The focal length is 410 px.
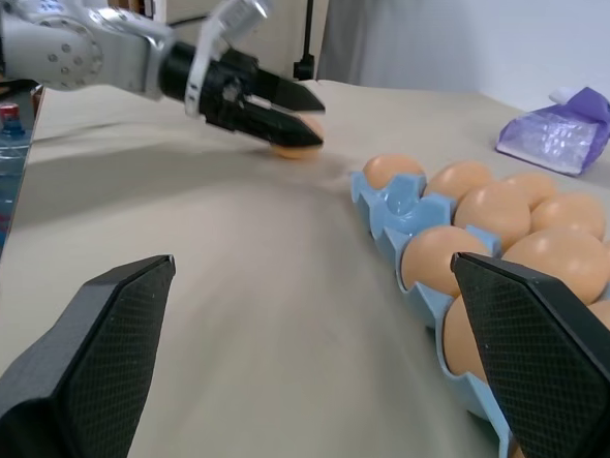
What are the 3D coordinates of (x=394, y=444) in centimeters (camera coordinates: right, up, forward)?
(3.3, -7.8, 14.7)

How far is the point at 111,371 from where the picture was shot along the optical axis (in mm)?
67

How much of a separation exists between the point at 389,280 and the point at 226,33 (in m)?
0.23

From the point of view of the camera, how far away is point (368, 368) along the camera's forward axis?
0.18m

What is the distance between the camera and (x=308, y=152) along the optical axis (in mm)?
376

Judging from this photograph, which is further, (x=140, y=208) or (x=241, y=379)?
(x=140, y=208)

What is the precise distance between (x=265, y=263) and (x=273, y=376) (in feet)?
0.26

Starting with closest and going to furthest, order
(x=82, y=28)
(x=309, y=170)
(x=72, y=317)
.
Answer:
(x=72, y=317) → (x=82, y=28) → (x=309, y=170)

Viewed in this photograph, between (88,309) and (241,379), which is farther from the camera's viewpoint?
(241,379)

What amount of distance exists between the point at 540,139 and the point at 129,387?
21.29 inches

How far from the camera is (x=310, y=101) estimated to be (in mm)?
381

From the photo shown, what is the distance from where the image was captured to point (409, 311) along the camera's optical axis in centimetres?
21.5

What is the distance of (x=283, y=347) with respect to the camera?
0.592ft

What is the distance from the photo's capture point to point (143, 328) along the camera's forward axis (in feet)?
0.27

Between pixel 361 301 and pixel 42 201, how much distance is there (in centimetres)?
21.4

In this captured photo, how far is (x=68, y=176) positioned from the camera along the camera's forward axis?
0.29m

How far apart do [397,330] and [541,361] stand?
0.13 metres

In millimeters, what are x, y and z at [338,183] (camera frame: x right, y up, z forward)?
(28, 38, 346)

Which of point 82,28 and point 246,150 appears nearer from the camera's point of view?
point 82,28

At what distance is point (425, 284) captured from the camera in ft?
0.61

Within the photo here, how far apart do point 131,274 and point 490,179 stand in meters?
0.26

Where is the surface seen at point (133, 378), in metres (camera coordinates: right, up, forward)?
(-0.032, -0.028, 0.075)

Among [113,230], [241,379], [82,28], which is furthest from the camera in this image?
[82,28]
